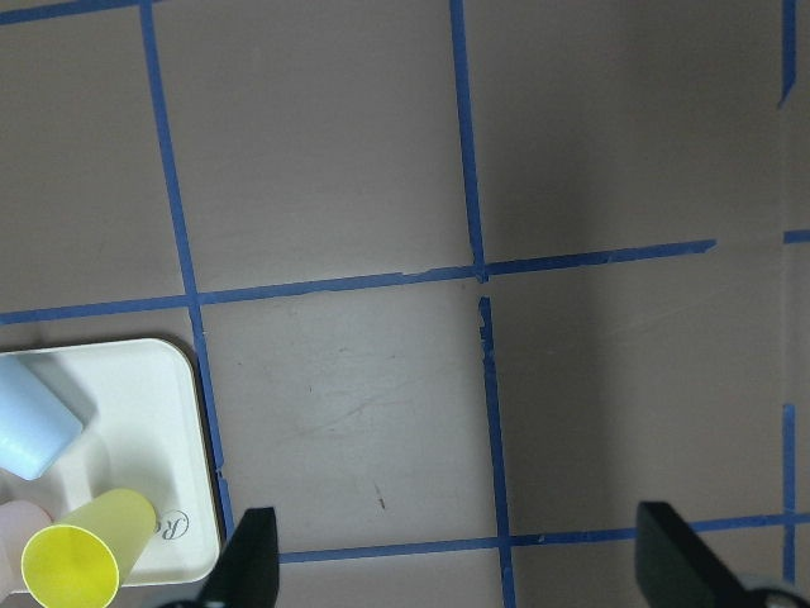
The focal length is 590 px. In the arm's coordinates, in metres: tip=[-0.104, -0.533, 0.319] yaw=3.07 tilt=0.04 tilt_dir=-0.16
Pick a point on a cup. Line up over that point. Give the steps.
Cup: pixel (77, 560)
Going straight down, the gripper lands at: (444, 332)
Error right in the image ≈ -0.285 m
Error up in the image ≈ -0.165 m
Image right, in the arm's axes = (cos(yaw), sin(yaw)) = (cos(3.07), sin(3.07)) = (-0.997, 0.072)
Image up, in the arm's axes = (-sin(yaw), cos(yaw)) = (-0.072, -0.997)
Move = error right × image right + error up × image up = -0.285 × (-0.997, 0.072) + (-0.165) × (-0.072, -0.997) = (0.296, 0.144) m
Target = tip + move = (-0.104, -0.533) + (0.296, 0.144) = (0.192, -0.389) m
Length of the move = √(0.296² + 0.144²) = 0.329 m
Lined up to begin with (within 0.02 m)? 0.329 ≥ 0.02, so no
